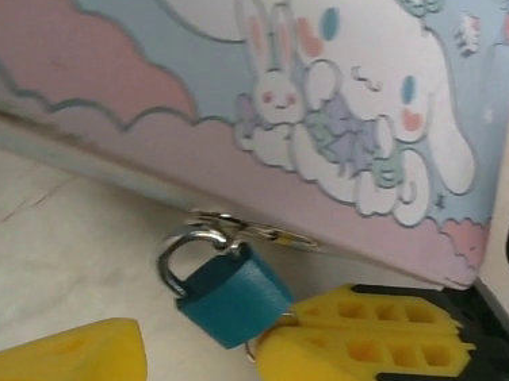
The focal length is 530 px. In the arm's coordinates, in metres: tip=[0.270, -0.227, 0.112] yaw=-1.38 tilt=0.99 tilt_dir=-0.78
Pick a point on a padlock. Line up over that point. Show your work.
Padlock: pixel (236, 296)
Where the gripper would land: (78, 277)
Gap right in the picture ≈ 0.021 m
Gap up in the picture ≈ -0.003 m
Picture right, in the arm's axes = (cos(yaw), sin(yaw)) = (cos(-1.38), sin(-1.38)) = (0.190, -0.982)
Picture up, in the arm's axes = (-sin(yaw), cos(yaw)) = (0.982, 0.190)
Move = gap right · picture right + gap up · picture up = 0.021 · (0.190, -0.982) + (-0.003) · (0.982, 0.190) = (0.001, -0.021) m
New position = tip + move = (0.270, -0.227) + (0.001, -0.021) = (0.271, -0.248) m
Length of the move = √(0.001² + (-0.021)²) = 0.021 m
Already lined up (within 0.02 m)? 0.021 ≥ 0.02, so no
